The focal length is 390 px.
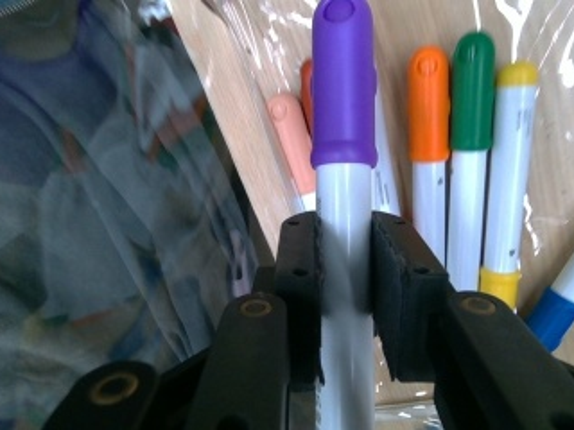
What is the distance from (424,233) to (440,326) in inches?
4.24

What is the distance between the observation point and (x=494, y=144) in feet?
0.52

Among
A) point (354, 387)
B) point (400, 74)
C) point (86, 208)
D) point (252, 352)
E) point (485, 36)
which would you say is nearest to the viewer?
point (252, 352)

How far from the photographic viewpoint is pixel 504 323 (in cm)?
6.4

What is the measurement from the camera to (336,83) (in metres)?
0.10

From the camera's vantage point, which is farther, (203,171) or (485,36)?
(203,171)

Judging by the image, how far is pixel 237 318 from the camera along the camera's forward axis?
7.0 centimetres

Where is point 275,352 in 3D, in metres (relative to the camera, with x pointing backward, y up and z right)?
(-0.061, -0.021, -0.002)

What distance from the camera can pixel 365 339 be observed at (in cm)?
9.8

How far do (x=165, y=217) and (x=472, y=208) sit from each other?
17.3cm

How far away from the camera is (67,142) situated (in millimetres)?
230

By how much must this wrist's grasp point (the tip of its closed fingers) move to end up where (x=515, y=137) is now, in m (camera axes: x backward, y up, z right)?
(-0.042, 0.038, 0.078)

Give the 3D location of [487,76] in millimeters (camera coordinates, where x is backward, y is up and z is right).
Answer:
(-149, 55, 79)

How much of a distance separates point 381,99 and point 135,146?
15.0 cm

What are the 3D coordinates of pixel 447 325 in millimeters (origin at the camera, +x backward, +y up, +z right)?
(-68, -20, 29)

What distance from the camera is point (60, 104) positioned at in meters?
0.23

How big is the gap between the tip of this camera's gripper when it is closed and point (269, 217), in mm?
93

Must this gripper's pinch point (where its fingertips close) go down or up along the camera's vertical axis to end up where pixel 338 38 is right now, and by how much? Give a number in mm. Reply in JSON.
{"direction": "up", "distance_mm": 54}

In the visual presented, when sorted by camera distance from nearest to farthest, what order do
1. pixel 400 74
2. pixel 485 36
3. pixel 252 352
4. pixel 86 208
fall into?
pixel 252 352
pixel 485 36
pixel 400 74
pixel 86 208

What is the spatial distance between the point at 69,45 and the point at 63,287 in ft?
0.47

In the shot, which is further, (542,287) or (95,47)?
(95,47)

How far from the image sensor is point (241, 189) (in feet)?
0.68

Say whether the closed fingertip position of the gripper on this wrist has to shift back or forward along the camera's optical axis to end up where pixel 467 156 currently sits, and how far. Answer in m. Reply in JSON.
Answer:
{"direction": "forward", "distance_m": 0.047}

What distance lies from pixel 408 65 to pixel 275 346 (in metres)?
0.14

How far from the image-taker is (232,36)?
0.18 meters

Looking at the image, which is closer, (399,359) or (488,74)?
(399,359)

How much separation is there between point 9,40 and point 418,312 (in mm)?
268
